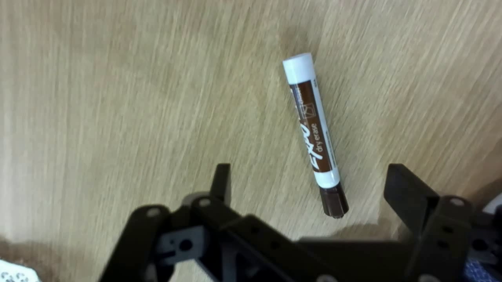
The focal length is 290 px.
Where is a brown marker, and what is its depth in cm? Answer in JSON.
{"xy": [299, 65], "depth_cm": 17.0}
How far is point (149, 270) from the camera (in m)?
0.08
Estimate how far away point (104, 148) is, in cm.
20.8
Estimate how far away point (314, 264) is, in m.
0.07
